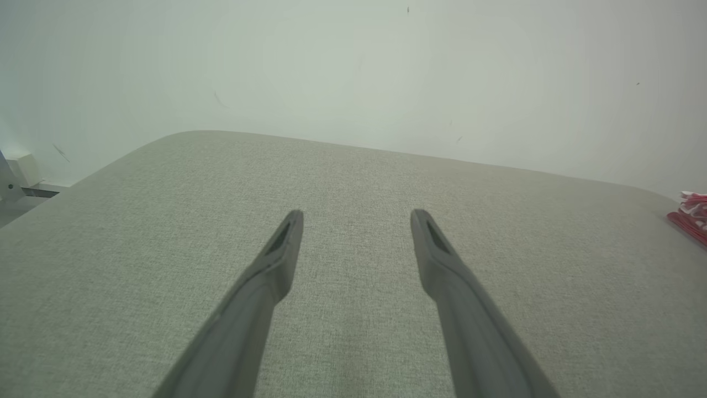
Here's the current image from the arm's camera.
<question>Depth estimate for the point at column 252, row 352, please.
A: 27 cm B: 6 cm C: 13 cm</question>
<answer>B</answer>
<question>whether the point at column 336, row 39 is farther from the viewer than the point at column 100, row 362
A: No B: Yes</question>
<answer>B</answer>
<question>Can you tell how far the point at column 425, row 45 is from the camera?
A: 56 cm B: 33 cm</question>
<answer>A</answer>
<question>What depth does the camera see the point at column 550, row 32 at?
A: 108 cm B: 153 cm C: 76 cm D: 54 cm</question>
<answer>D</answer>
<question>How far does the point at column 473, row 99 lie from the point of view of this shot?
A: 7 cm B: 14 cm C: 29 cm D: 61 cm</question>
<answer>D</answer>
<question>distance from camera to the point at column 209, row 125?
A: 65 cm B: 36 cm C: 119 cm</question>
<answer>A</answer>
